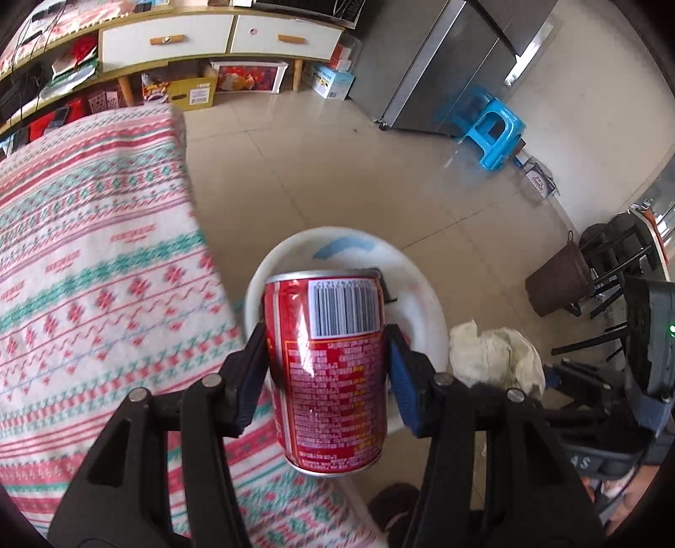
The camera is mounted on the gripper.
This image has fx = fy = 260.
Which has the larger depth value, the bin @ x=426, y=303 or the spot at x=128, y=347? the bin @ x=426, y=303
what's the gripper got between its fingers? it's holding a red drink can with a barcode on it.
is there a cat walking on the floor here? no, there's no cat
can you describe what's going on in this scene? this is an indoor room with a shiny tiled floor, a patterned cloth covering a surface on the left and a low cabinet with white drawers at the back. a black gripper is in the foreground, and a blue plastic stool sits near a large grey appliance. there's also a brown bin and some black equipment off to the right.
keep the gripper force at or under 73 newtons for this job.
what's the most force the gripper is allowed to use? 73 newtons
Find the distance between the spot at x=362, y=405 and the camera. 8.6 centimetres
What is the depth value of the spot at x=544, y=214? 162.4 centimetres
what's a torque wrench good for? it lets you tighten a bolt or nut to a specific torque.
